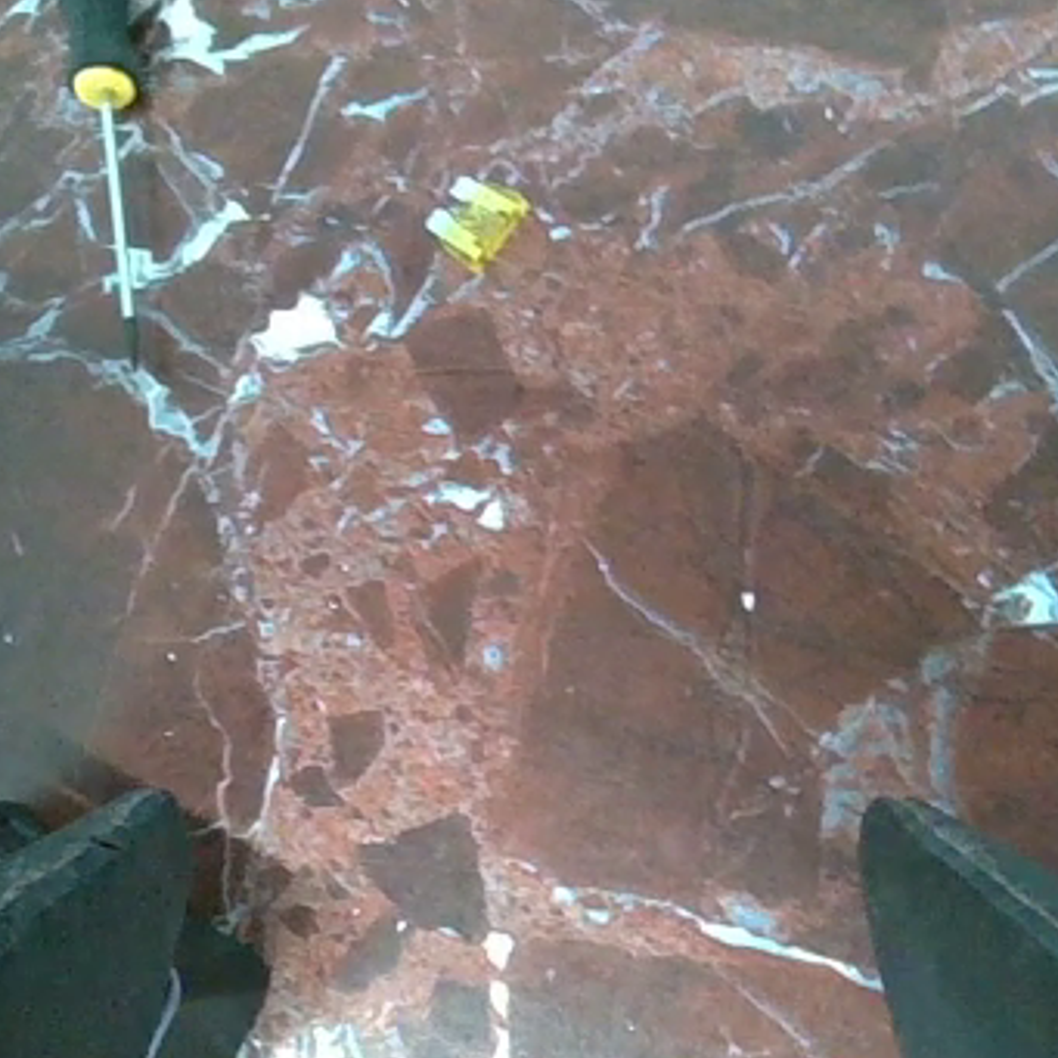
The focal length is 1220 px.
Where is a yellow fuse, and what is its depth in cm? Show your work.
Location: (479, 221)
Edges: (451, 249), (503, 187)
Apparent size = √((503 - 451)² + (249 - 187)²) = 81 px
True size ≈ 1.7 cm
Distance = focal length × true size / apparent size = 1220 × 1.7 / 81 = 25.6 cm
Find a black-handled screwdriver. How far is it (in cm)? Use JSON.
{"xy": [97, 7], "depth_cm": 29.9}
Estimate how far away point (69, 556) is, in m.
0.29
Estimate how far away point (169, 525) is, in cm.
28.4
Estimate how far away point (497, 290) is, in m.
0.26
